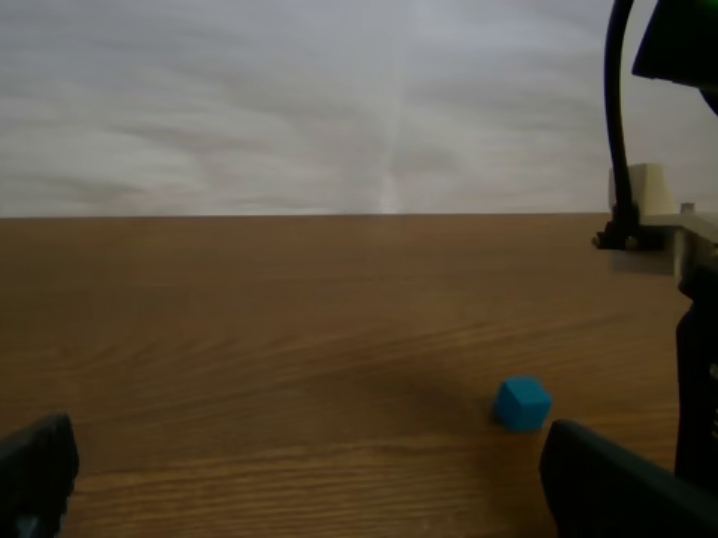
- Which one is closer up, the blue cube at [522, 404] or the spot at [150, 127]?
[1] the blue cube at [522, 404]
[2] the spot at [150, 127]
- [1]
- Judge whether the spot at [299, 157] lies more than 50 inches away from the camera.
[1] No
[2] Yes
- [1]
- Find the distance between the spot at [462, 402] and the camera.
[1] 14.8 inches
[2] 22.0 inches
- [1]
